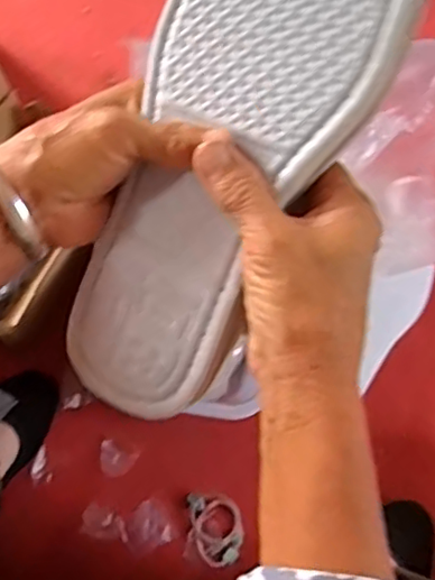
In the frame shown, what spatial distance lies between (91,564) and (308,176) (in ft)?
1.829

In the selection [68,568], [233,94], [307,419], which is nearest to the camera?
[307,419]

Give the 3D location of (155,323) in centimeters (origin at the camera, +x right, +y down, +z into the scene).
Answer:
(-3.0, 1.6, 32.1)

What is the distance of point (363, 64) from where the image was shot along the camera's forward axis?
0.899 ft

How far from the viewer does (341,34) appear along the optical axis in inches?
10.86

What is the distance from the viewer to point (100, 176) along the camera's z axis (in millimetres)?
297

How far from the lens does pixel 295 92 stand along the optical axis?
287mm

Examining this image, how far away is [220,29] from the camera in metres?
0.295

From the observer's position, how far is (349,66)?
27.7 cm

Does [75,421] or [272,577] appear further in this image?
[75,421]

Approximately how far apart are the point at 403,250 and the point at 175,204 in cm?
20.2

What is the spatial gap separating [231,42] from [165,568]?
57.7cm

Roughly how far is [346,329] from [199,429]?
50.6 cm

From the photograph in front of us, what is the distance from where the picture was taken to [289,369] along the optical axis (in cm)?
26.9

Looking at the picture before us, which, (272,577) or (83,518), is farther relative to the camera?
(83,518)

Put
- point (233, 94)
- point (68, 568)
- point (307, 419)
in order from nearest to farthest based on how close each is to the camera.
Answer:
point (307, 419)
point (233, 94)
point (68, 568)

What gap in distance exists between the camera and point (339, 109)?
28.1cm

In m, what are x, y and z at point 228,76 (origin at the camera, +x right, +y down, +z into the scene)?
(0.005, -0.097, 0.296)

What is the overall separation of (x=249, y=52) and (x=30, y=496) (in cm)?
57.8

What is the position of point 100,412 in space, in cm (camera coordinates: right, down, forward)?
(-13.1, 13.5, 75.2)

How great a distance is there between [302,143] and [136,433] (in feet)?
1.728

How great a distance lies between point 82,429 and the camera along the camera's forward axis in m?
0.745
